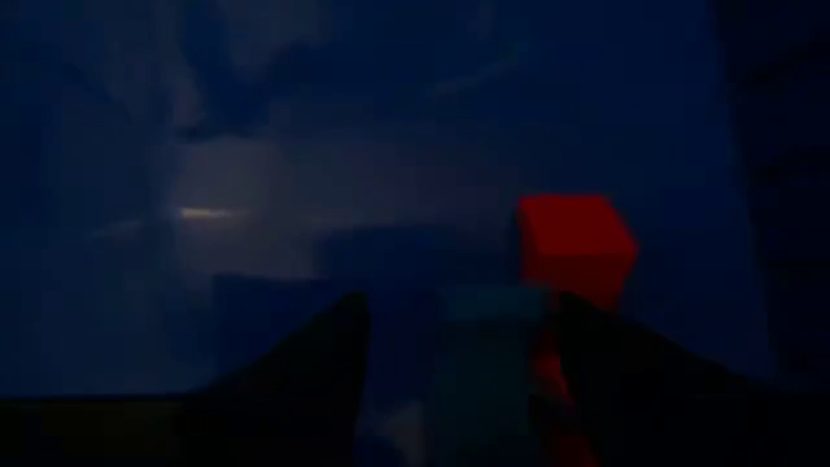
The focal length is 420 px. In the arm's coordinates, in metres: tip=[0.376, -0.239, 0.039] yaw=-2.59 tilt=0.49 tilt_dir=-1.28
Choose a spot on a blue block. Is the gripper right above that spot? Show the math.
Blue block: at (486, 340)
Going straight down, the gripper lands at: (458, 307)
Error right in the picture ≈ 0.007 m
Error up in the picture ≈ -0.008 m
Picture right, in the arm's axes = (cos(yaw), sin(yaw)) = (cos(-2.59), sin(-2.59)) = (-0.852, -0.524)
Picture up, in the arm's axes = (-sin(yaw), cos(yaw)) = (0.524, -0.852)
Move = error right × picture right + error up × picture up = 0.007 × (-0.852, -0.524) + (-0.008) × (0.524, -0.852) = (-0.010, 0.003) m
Goal = tip + move = (0.376, -0.239) + (-0.010, 0.003) = (0.366, -0.236) m
Length of the move = √((-0.010)² + 0.003²) = 0.010 m
Lined up (within 0.02 m)? 0.010 < 0.02, so yes
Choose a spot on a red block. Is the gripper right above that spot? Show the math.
Red block: at (576, 247)
Going straight down, the gripper lands at: (458, 307)
Error right in the picture ≈ 0.033 m
Error up in the picture ≈ 0.016 m
Picture right, in the arm's axes = (cos(yaw), sin(yaw)) = (cos(-2.59), sin(-2.59)) = (-0.852, -0.524)
Picture up, in the arm's axes = (-sin(yaw), cos(yaw)) = (0.524, -0.852)
Move = error right × picture right + error up × picture up = 0.033 × (-0.852, -0.524) + 0.016 × (0.524, -0.852) = (-0.020, -0.031) m
Goal = tip + move = (0.376, -0.239) + (-0.020, -0.031) = (0.356, -0.270) m
Length of the move = √((-0.020)² + (-0.031)²) = 0.037 m
Lined up (within 0.02 m)? 0.037 ≥ 0.02, so no
